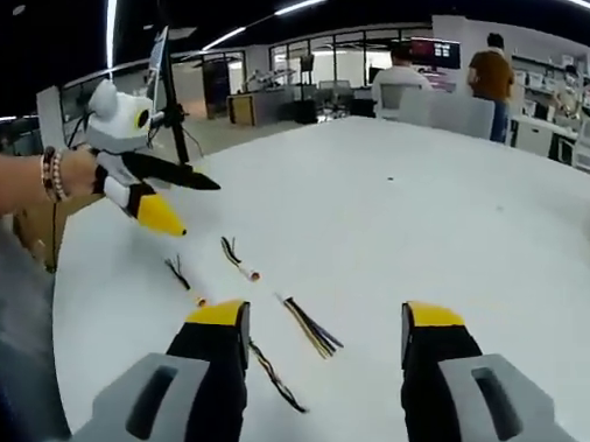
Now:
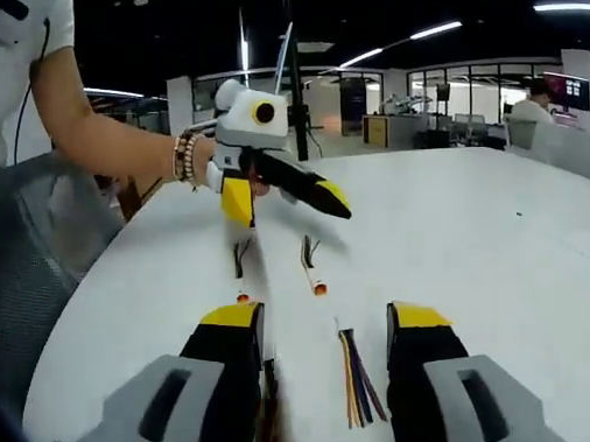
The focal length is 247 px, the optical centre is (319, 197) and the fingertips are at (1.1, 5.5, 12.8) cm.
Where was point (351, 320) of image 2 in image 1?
[288, 292]
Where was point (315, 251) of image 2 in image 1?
[234, 247]
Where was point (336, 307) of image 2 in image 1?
[273, 286]
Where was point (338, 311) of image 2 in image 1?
[276, 289]
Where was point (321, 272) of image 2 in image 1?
[248, 263]
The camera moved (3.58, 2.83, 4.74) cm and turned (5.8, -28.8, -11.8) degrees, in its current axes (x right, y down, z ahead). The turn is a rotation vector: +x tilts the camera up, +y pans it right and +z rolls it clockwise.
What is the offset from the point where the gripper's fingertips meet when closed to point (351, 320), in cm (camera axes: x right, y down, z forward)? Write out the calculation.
Match in image 1: (288, 292)
Lens distortion: too large to triangulate
Depth by eye ~ 15.8 cm
Right of the camera ~ 2.2 cm
Down from the camera ~ 8.7 cm
From the fingertips = (right, down, depth) - fingertips = (2.2, 8.7, 15.8) - (1.1, 5.5, 12.8) = (1.1, 3.2, 3.0) cm
If I closed now, would that point be between the fingertips? no
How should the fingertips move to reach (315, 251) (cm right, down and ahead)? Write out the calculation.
Match in image 1: (234, 247)
Lens distortion: too large to triangulate
Depth by eye ~ 25.0 cm
Right of the camera = (x - centre x) * depth / focal length = (315 - 319) * 25.0 / 247 = -0.4 cm
Down from the camera = (y - centre y) * depth / focal length = (251 - 197) * 25.0 / 247 = 5.5 cm
From the fingertips = (right, down, depth) - fingertips = (-0.4, 5.5, 25.0) - (1.1, 5.5, 12.8) = (-1.5, 0.0, 12.2) cm
If I closed now, would that point be between the fingertips? no
